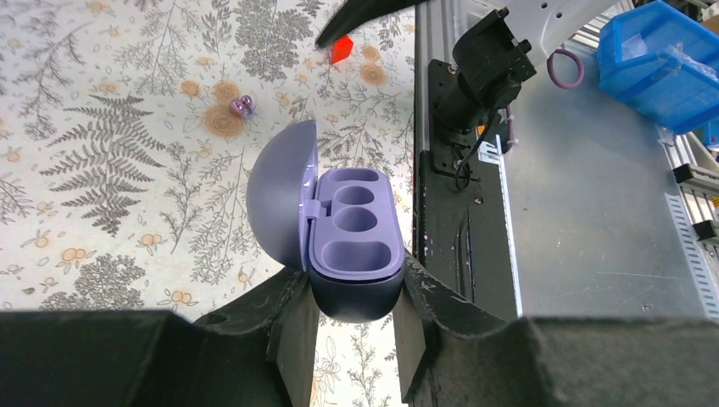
Query: Between point 345,304 and point 49,112, which is further from where the shot was taken?
Result: Point 49,112.
Query: Give the 3D distance separating point 222,286 and point 298,225. A rough figure will do. Don't use digits.
Result: Two hundred seventy-nine millimetres.
Query: What distance is point 640,290 from the camera at? A rough figure will do. Don't use digits.
Result: Five hundred eleven millimetres.
Query: Report the depth value at point 222,286. A rough figure will do. Don't use digits.
Result: Three hundred forty-two millimetres.
Query: Compared with point 383,249, is point 40,131 farther from the camera? Return a boolean.
Result: True
